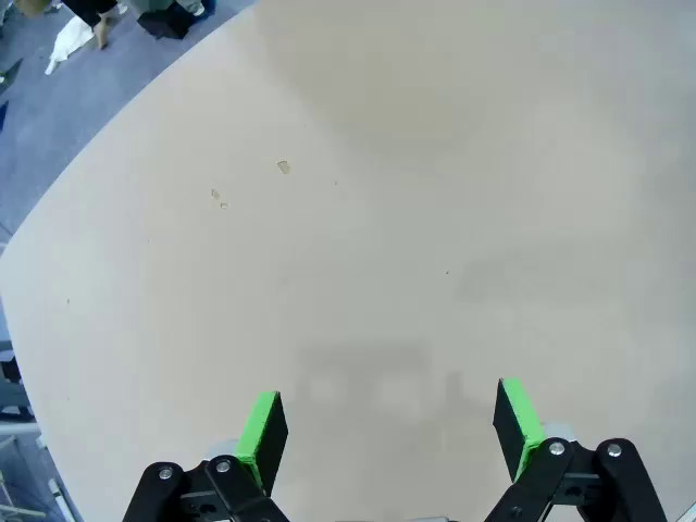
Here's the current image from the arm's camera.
Question: Work out how far point [59, 450] is from the camera's viewpoint. I need it in meters. Digits only.
Answer: 0.292

Question: What's the camera's distance to point [524, 47] (meters)? Digits only.
Answer: 0.253

Question: Range to point [555, 412] (meters)? Digits only.
Answer: 0.210

Question: what depth is point [464, 360] at
I need it in meters. Digits only.
Answer: 0.230

